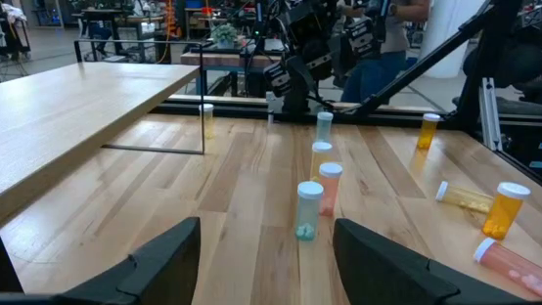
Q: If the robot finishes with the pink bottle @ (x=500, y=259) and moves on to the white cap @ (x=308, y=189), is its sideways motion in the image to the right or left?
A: left
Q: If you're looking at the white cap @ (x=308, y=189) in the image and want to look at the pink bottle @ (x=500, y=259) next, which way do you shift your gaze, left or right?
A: right
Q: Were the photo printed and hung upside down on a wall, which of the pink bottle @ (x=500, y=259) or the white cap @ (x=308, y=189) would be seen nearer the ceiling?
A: the pink bottle
